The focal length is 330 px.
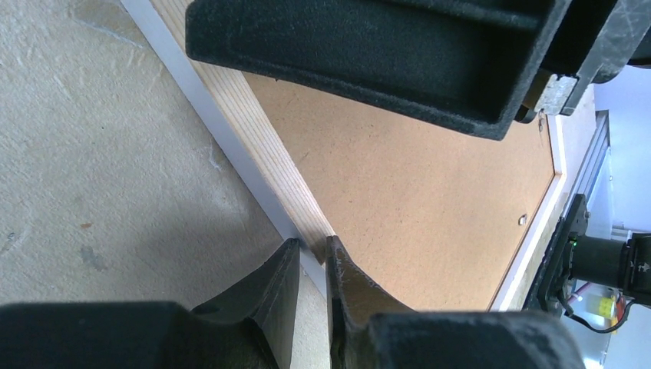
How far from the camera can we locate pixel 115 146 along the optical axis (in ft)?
0.36

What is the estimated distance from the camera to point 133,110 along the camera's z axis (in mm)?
113

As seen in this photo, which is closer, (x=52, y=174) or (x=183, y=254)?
(x=52, y=174)

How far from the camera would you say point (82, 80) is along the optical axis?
103mm

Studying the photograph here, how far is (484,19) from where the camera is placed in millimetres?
66

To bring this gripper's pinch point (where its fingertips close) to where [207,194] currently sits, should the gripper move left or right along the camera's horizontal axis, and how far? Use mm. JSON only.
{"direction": "left", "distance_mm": 42}

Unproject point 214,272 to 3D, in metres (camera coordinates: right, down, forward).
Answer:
(-0.048, 0.035, 0.137)

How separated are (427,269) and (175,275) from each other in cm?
16.0

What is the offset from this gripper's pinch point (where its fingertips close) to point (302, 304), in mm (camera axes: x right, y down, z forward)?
(-6, 35, 21)

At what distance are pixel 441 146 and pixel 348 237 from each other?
0.326 ft

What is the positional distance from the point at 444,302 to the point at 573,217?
1.188ft

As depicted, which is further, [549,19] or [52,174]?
[52,174]

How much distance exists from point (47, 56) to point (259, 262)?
0.10m

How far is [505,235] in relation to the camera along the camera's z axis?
309mm

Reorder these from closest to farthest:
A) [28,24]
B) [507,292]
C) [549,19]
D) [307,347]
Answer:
[549,19], [28,24], [307,347], [507,292]

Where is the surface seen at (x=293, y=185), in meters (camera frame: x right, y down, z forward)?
(-0.015, -0.001, 0.137)

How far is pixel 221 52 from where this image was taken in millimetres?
81

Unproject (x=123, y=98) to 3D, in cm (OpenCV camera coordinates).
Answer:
(-7.0, -3.0, 11.0)

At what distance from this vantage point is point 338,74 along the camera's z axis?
80 mm

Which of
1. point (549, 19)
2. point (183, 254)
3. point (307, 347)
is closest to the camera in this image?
point (549, 19)

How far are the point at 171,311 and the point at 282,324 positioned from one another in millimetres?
60

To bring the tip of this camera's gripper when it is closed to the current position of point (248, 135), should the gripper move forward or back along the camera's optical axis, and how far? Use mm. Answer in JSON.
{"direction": "back", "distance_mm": 26}

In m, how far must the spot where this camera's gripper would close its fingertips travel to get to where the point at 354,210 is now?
0.04

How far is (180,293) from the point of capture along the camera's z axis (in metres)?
0.13

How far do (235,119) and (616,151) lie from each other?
770 mm

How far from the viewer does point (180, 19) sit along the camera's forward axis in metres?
0.11
